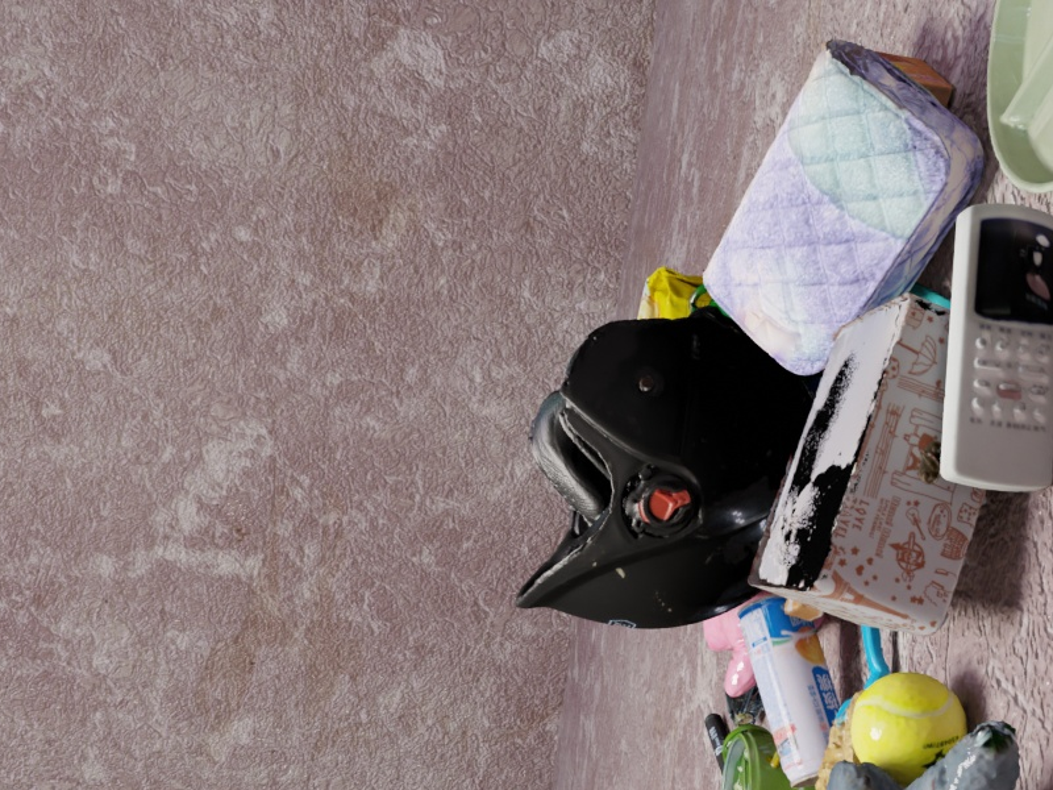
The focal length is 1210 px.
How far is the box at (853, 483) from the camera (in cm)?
76.0
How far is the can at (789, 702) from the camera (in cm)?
88.1
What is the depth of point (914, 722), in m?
0.655
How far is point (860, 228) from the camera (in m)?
0.772
